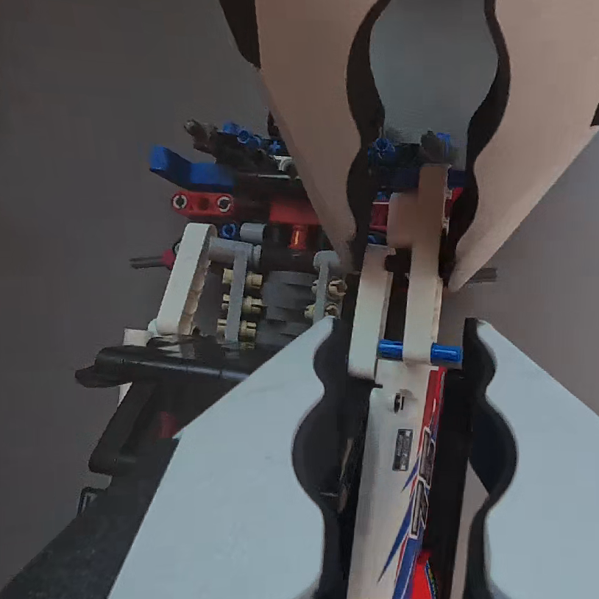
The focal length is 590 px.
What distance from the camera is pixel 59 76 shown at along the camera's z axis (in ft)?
0.91

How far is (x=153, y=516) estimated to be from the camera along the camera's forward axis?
0.08 meters

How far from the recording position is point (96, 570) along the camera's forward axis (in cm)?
7.5

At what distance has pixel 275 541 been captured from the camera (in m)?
0.07

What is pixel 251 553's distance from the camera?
74 millimetres
